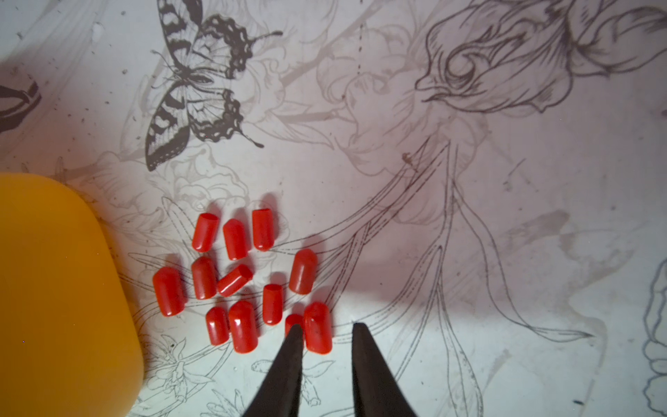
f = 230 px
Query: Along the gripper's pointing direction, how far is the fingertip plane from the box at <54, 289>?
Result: About 1.4 centimeters.
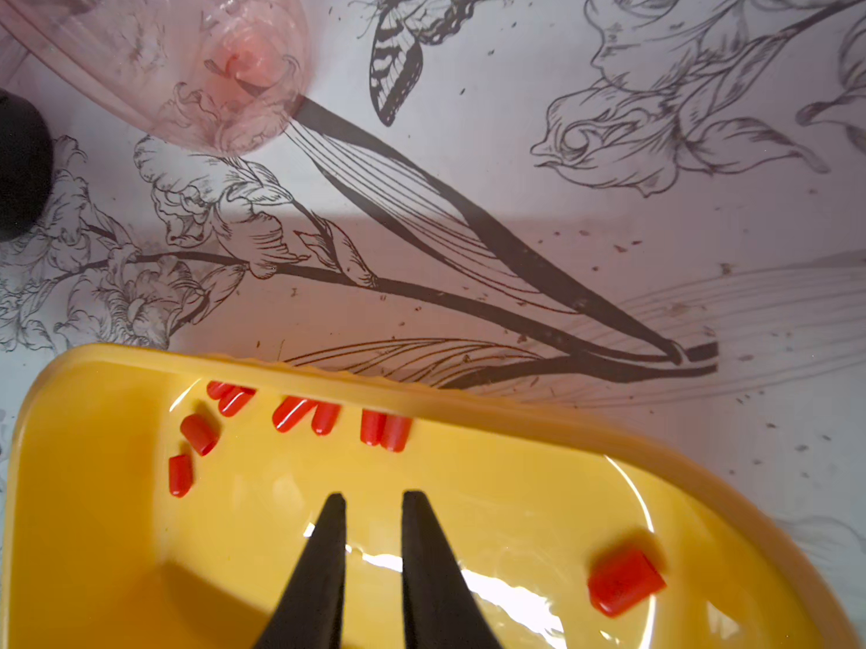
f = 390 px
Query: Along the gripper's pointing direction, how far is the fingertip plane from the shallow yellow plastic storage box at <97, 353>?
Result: About 5.1 centimeters.
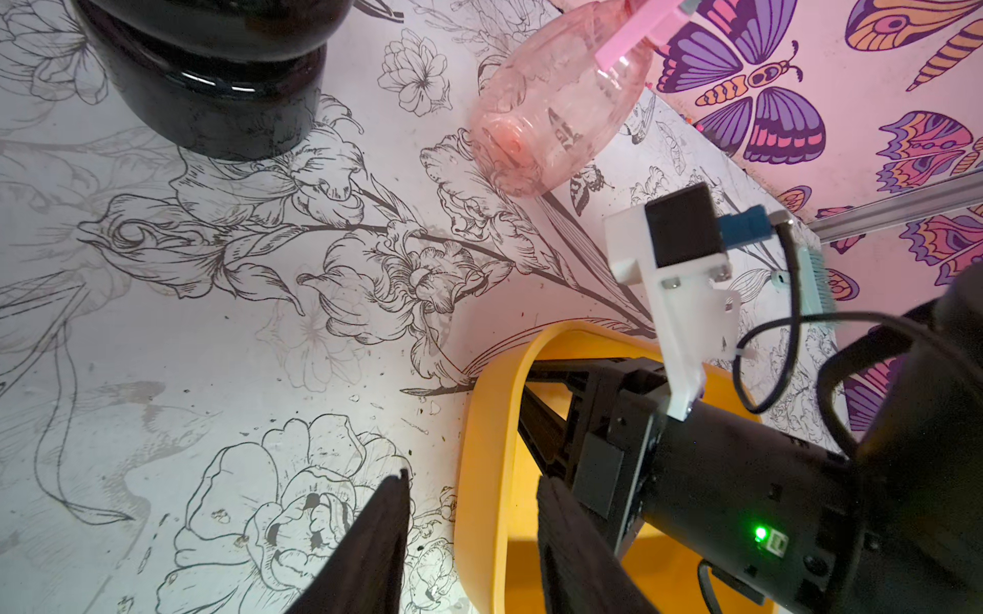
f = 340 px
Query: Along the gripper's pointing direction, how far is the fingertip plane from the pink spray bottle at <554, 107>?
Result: About 16.7 centimeters.
